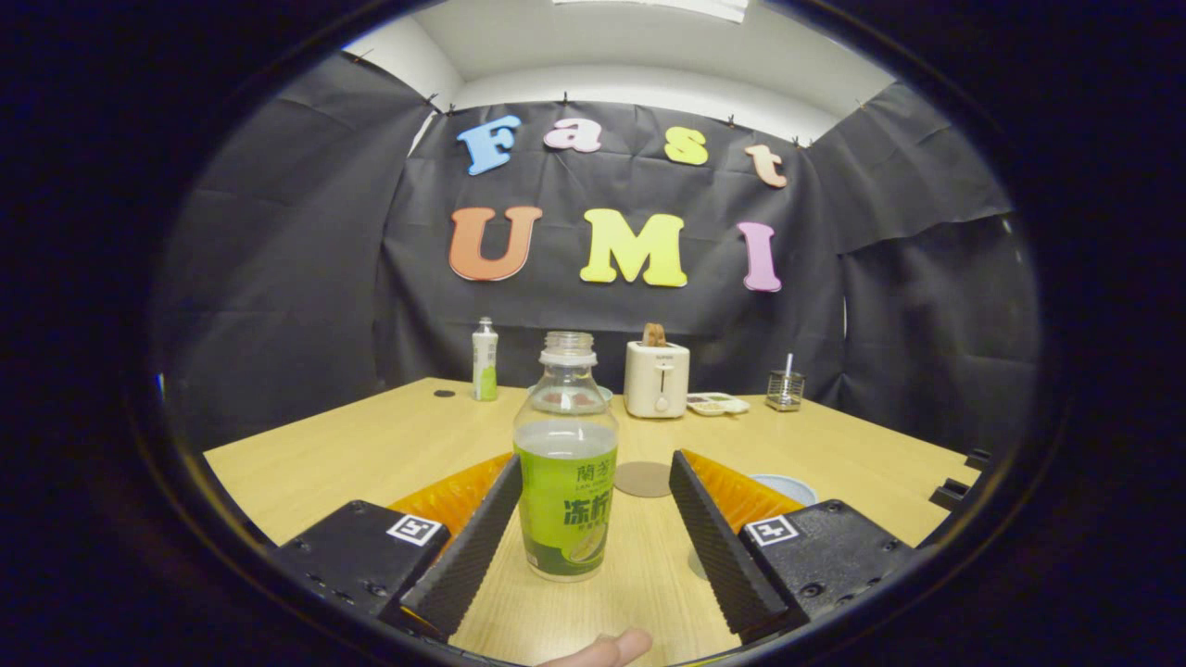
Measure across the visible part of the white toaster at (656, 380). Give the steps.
Actual size ≈ 13.0 cm
Opposite edges: (625, 378), (688, 382)
Size in the image = √((688 - 625)² + (382 - 378)²) = 63 px
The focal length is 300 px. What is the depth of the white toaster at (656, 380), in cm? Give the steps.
Distance = focal length · actual size / size in the image = 300 · 13.0 / 63 = 61.9 cm
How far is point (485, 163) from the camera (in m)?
0.857
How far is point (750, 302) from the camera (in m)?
0.912
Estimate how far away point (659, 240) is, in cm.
90.3
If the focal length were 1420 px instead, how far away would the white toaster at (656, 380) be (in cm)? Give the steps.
Distance = focal length · actual size / size in the image = 1420 · 13.0 / 63 = 293.0 cm
